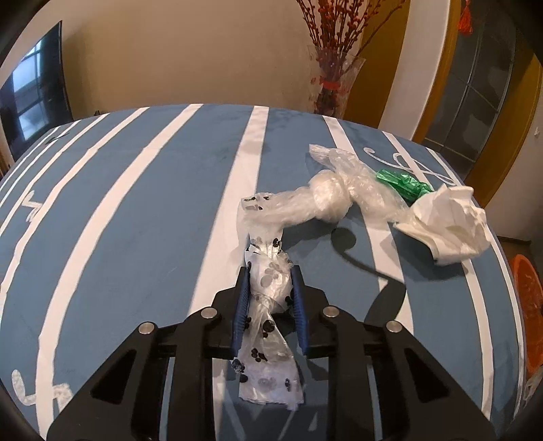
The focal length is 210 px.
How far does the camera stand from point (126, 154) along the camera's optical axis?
0.730 feet

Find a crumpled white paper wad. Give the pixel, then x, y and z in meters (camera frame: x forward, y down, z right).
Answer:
(448, 224), at (0.125, 0.004, 0.145)

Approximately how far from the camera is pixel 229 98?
2.314 feet

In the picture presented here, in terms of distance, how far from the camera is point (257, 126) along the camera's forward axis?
29.2 centimetres

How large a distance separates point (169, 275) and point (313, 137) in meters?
0.26

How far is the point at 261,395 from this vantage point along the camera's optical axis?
7.9 centimetres

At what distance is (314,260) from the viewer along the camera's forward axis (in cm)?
15.1

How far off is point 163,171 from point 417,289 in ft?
0.90

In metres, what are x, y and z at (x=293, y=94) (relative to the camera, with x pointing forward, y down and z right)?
(0.688, -0.475, 0.084)

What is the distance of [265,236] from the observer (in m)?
0.13

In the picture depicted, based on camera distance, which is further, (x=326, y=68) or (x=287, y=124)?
(x=326, y=68)

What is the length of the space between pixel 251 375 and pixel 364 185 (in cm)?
17.4

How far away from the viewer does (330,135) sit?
0.30m

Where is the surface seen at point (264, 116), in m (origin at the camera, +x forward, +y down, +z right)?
(0.323, -0.176, -0.012)

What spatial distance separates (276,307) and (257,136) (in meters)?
0.23

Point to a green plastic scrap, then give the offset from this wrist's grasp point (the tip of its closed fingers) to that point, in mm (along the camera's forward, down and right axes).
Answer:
[402, 185], offset (76, -75, 153)

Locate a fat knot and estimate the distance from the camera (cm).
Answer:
(331, 197), 15.3 cm

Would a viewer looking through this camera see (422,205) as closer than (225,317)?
No

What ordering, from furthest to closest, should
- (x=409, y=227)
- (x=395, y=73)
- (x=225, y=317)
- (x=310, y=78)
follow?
(x=395, y=73), (x=310, y=78), (x=409, y=227), (x=225, y=317)

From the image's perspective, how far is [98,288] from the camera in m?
0.11
